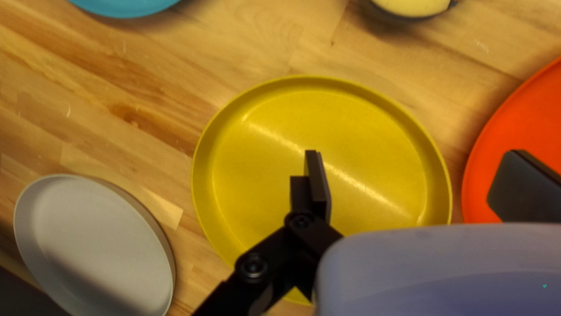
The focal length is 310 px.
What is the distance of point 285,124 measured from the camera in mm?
302

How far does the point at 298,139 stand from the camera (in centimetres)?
30.3

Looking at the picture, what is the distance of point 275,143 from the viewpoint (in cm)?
31.1

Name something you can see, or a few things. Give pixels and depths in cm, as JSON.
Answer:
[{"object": "yellow plate", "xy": [268, 158], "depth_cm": 31.9}]

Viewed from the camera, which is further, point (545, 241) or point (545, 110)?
point (545, 110)

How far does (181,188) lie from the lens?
36.5 centimetres

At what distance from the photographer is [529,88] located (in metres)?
0.240

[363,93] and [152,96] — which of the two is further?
[152,96]

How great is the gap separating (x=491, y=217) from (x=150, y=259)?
0.395 metres

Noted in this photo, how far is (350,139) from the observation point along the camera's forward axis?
0.290m

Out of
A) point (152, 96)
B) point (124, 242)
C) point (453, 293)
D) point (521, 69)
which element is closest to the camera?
point (453, 293)

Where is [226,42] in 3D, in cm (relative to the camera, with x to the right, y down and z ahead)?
(-5.1, -11.4, 29.5)

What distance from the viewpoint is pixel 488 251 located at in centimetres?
7.2

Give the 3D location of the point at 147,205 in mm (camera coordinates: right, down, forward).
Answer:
(-166, 54, 388)

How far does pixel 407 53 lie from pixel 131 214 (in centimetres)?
36.1

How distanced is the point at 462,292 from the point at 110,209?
428 mm

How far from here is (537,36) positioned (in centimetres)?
23.1

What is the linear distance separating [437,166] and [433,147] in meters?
0.018
